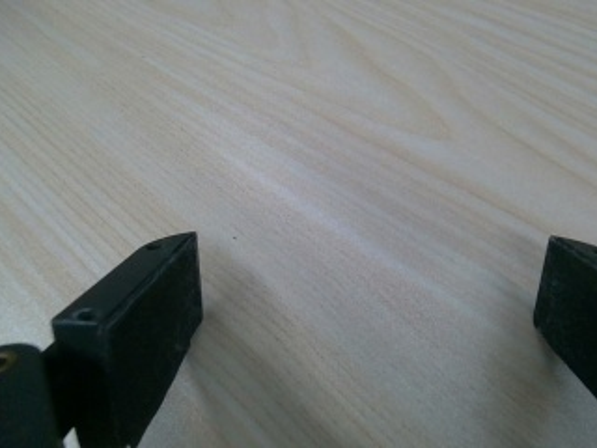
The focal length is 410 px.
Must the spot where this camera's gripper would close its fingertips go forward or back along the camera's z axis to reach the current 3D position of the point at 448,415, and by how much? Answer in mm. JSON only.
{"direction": "back", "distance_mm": 23}

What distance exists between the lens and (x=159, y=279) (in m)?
0.069

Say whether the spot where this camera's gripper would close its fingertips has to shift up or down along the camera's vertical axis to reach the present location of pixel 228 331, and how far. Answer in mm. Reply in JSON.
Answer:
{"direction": "down", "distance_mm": 20}

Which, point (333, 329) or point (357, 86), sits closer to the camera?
point (333, 329)

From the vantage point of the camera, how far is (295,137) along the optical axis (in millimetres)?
129

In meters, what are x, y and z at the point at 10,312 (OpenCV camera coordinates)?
(-0.072, 0.022, 0.107)

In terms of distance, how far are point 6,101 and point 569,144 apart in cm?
18.7

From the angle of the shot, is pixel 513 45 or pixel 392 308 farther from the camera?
pixel 513 45

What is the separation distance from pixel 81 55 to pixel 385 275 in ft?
0.445

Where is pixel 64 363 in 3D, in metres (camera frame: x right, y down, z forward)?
(-0.031, 0.018, 0.056)

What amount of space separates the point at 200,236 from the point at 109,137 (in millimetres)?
49

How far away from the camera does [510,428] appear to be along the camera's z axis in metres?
0.087

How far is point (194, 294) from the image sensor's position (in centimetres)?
8.5

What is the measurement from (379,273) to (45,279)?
0.088 m

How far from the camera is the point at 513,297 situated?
0.101 metres

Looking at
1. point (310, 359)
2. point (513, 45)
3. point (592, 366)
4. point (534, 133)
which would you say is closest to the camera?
point (592, 366)

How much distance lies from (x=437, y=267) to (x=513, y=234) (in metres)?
0.025

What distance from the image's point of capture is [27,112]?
14.1 cm

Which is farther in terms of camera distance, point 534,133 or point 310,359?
point 534,133

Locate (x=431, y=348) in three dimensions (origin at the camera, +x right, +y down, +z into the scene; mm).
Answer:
(32, 30, 96)

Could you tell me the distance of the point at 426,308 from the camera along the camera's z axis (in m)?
0.101

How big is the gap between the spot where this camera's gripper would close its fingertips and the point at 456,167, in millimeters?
40

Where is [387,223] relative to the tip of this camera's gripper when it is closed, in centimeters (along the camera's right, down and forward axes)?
(0.8, -0.7, 0.1)

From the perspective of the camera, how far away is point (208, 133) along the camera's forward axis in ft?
0.433

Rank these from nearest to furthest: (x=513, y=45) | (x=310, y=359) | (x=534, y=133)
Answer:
1. (x=310, y=359)
2. (x=534, y=133)
3. (x=513, y=45)

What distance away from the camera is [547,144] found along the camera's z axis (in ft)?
0.403

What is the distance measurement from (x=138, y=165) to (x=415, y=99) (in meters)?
0.092
